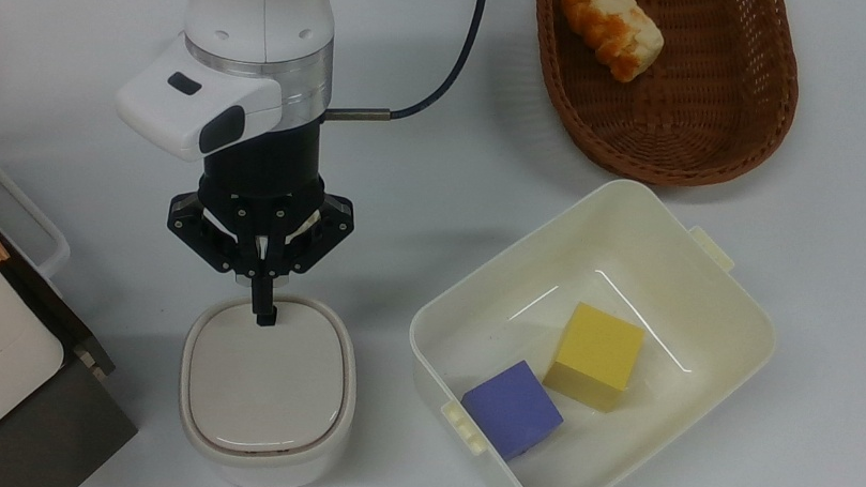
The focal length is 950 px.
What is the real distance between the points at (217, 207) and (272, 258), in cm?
5.7
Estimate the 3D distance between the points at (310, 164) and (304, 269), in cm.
9.8
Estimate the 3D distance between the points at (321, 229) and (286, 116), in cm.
11.8
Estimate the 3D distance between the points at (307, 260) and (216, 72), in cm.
17.6
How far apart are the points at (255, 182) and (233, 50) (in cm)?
9.4
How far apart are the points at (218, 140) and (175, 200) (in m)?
0.132
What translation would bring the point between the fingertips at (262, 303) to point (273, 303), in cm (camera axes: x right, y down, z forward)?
0.9, -0.1, -0.9
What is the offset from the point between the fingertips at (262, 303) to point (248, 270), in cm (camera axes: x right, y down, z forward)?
-0.5, -2.6, -4.0
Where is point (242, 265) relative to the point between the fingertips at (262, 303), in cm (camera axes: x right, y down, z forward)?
-0.9, -2.9, -4.3
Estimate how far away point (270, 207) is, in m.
0.635
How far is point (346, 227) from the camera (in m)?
0.647
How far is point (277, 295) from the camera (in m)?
0.695
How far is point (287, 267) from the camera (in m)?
0.677
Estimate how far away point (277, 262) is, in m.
0.666
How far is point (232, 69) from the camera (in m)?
0.530
